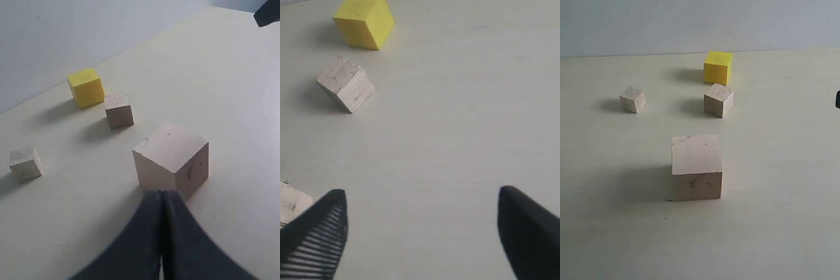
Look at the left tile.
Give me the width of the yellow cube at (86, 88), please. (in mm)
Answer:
69
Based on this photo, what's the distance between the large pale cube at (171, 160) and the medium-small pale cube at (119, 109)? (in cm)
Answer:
21.0
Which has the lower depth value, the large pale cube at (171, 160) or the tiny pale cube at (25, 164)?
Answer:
large pale cube
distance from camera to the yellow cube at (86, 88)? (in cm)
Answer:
64.4
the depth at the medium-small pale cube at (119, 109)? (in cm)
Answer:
57.8
